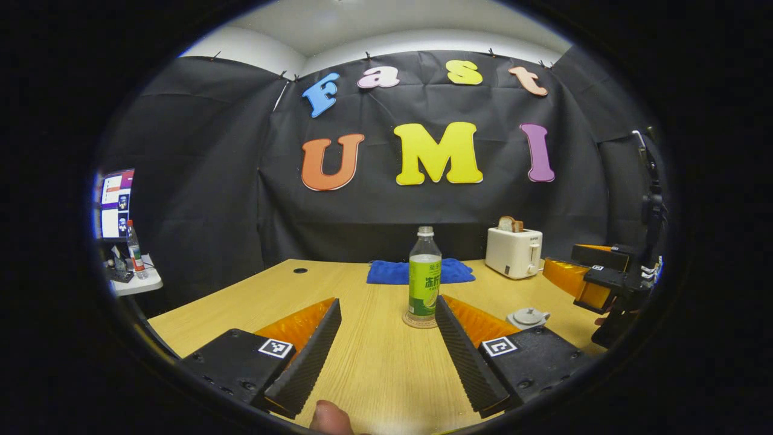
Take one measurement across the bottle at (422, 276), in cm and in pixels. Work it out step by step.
Real span ≈ 5.4 cm
Edges: (408, 275), (439, 278)
Apparent span = √((439 − 408)² + (278 − 275)²) = 31 px
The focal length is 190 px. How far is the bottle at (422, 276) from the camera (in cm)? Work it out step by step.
Depth = focal length × real span ÷ apparent span = 190 × 5.4 ÷ 31 = 33.1 cm
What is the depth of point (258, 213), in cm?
73.5
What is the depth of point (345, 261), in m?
0.75
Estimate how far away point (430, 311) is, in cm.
31.0
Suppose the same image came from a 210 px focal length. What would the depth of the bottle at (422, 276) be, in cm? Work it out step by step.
Depth = focal length × real span ÷ apparent span = 210 × 5.4 ÷ 31 = 36.6 cm
